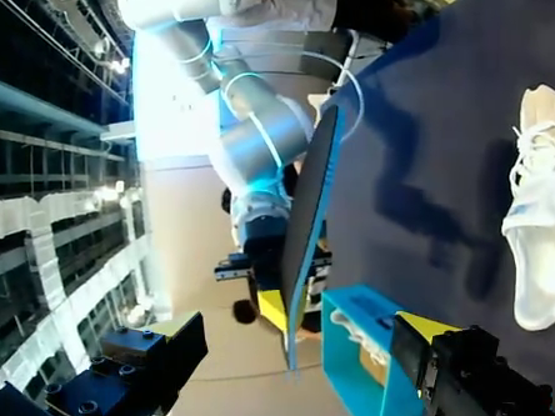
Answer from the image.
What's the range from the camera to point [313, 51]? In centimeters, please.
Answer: The depth is 136.3 centimeters.
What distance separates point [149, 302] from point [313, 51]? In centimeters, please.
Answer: It comes to 697.4 centimeters.
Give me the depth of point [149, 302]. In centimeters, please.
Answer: About 619.7 centimeters.
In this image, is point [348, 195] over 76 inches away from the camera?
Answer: Nope.
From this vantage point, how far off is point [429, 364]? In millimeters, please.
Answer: About 63 millimeters from the camera.
